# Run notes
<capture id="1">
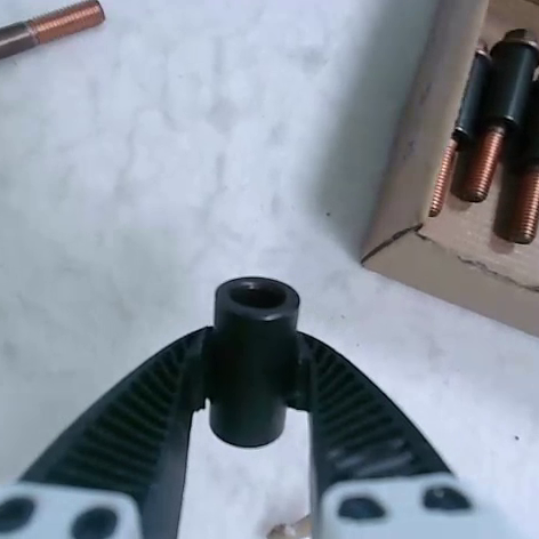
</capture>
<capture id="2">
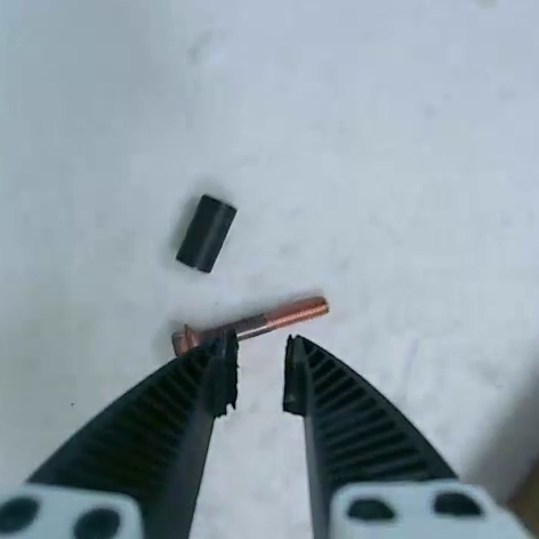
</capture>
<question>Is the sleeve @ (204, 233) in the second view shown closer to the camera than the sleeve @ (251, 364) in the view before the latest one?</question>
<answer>no</answer>
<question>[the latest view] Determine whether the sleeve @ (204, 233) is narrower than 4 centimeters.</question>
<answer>yes</answer>
